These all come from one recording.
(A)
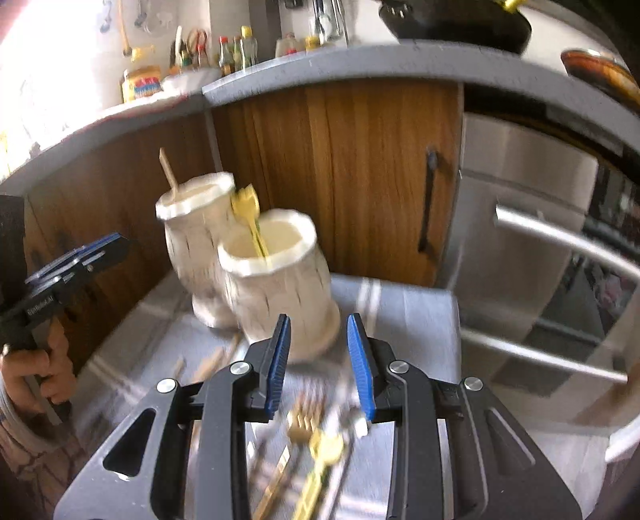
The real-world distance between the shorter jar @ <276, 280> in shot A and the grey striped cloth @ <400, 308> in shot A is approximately 16.3 cm.
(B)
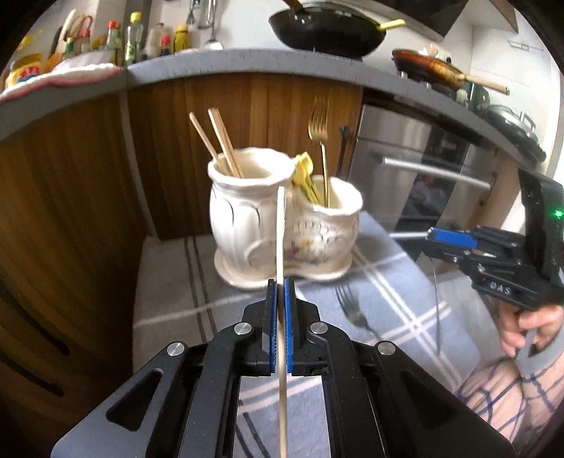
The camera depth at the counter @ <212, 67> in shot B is 26.4 cm.
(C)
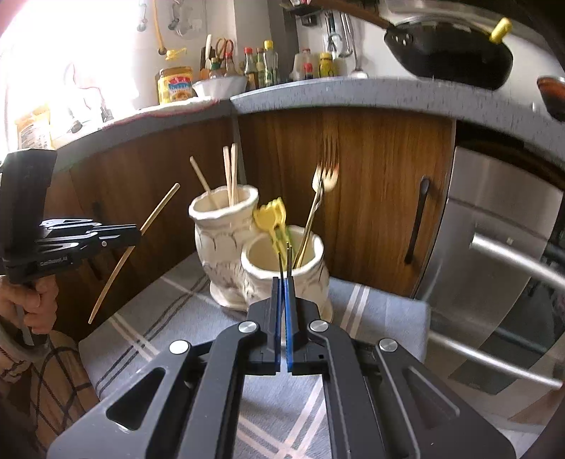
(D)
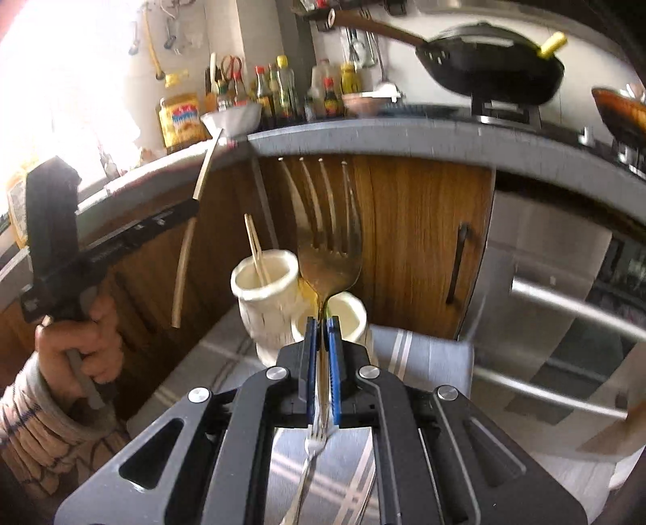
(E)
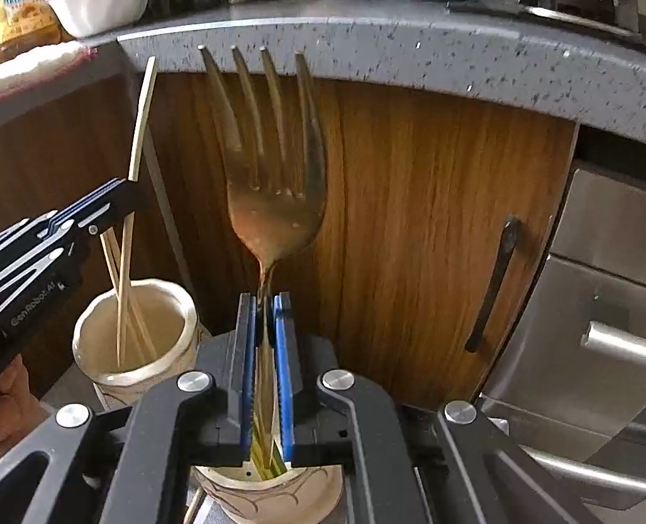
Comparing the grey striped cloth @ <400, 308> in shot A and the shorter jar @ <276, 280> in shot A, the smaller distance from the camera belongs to the shorter jar.
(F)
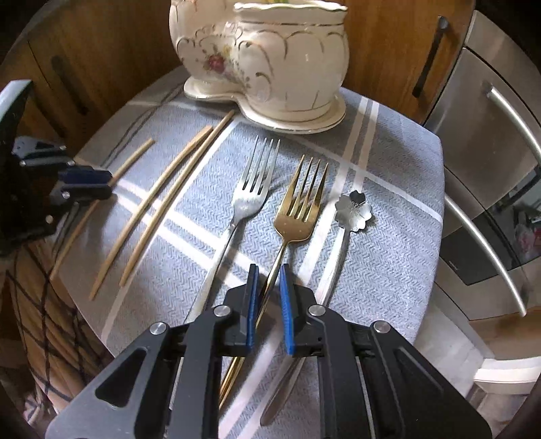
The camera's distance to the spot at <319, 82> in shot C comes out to 27.9 cm.
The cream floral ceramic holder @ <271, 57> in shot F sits 10.0 cm from the camera.
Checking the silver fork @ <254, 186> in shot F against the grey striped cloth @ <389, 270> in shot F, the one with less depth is the grey striped cloth.
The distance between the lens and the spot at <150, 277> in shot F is 12.9 cm.
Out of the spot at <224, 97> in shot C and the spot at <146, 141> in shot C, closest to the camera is the spot at <146, 141> in shot C.
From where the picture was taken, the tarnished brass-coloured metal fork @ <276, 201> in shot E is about 13.7 cm away.
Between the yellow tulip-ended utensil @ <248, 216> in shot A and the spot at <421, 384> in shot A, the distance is 19.1 cm.
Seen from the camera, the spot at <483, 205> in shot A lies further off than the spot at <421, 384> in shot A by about 19.8 cm.
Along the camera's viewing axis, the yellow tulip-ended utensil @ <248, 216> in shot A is 21.2 cm out.
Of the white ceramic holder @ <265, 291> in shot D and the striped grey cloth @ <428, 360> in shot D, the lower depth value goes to the white ceramic holder.
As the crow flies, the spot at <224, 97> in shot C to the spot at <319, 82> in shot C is 42.9 cm.
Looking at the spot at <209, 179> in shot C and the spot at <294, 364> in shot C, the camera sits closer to the spot at <294, 364> in shot C.
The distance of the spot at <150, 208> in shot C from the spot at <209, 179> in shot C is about 16.0 cm.
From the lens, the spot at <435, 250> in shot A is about 33.8 cm away.
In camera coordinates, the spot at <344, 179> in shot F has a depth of 15.6 cm.
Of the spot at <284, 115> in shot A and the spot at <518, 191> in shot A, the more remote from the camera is the spot at <284, 115> in shot A.
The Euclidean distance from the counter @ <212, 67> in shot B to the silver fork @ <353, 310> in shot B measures 42.2 cm.
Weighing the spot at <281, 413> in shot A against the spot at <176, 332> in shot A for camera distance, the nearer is the spot at <281, 413> in shot A.
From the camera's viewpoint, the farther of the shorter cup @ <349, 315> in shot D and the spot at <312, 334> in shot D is the shorter cup @ <349, 315> in shot D.
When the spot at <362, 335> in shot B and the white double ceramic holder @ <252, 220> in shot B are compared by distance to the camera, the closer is the white double ceramic holder @ <252, 220> in shot B.
